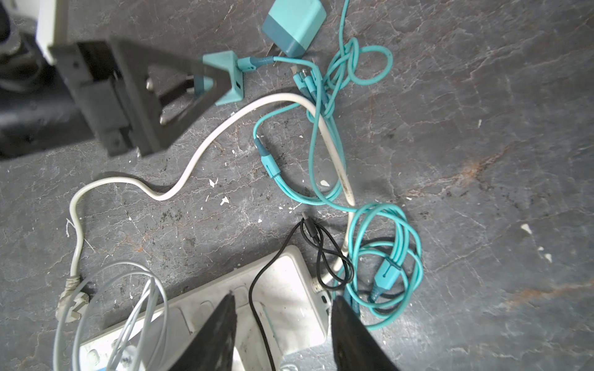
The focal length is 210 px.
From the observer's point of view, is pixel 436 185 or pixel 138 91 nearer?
pixel 138 91

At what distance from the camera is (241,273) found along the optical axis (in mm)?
197

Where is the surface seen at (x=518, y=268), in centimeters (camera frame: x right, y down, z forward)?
(18.7, 6.2, 16.5)

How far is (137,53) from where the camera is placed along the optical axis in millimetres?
127

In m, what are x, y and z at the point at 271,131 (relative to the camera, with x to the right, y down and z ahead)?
(-0.014, -0.052, 0.218)

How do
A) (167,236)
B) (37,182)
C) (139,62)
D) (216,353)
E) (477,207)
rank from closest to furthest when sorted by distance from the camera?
1. (216,353)
2. (139,62)
3. (477,207)
4. (167,236)
5. (37,182)

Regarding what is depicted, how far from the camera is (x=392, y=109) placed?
0.619 feet

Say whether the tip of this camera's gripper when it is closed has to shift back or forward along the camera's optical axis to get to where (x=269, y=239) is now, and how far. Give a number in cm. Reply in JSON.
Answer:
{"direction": "forward", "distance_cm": 12.5}

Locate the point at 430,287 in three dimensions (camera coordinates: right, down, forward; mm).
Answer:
(128, 84, 181)

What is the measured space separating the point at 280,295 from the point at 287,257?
0.109 feet

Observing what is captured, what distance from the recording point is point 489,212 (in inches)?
6.70

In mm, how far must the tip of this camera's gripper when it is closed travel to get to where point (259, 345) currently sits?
95

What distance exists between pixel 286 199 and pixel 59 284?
36.2 cm

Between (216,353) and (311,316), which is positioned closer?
(216,353)

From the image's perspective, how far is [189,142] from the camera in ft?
0.80

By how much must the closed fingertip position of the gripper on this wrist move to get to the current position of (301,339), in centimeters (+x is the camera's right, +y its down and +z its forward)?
(1.6, 7.6, 8.7)

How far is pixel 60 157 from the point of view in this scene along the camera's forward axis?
0.988 feet

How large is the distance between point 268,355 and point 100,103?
202mm

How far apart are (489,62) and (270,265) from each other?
0.24 meters

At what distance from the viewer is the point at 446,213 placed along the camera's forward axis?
0.18 metres

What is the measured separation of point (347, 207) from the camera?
0.18 metres

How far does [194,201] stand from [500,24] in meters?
0.32

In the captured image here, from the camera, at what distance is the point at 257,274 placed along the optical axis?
19.1 cm

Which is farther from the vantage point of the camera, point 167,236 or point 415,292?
point 167,236

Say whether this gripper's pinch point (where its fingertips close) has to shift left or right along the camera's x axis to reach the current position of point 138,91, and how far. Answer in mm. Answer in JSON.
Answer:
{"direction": "left", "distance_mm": 90}

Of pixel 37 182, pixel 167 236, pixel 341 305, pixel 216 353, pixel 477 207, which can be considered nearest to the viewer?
pixel 216 353

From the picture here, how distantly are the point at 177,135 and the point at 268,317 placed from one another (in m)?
0.17
